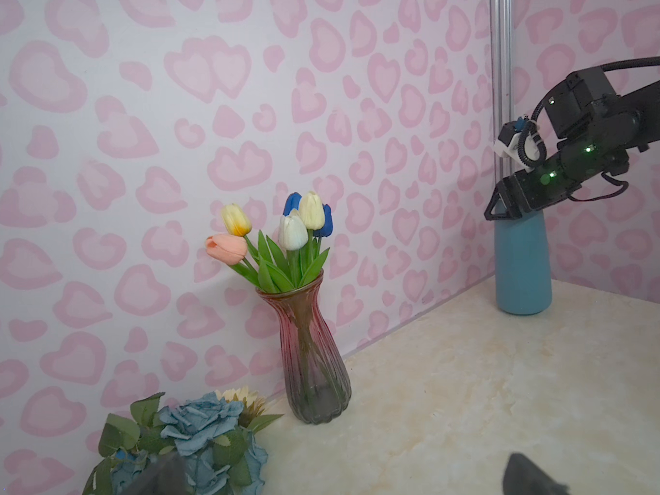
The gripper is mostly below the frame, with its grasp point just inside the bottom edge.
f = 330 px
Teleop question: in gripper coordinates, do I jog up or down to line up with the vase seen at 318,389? down
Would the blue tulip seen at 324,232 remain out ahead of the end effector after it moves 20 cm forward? yep
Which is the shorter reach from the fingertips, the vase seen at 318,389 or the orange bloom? the orange bloom
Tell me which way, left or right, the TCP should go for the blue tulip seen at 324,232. left
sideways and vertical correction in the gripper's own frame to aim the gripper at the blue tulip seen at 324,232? left 1.6 cm and down 5.5 cm
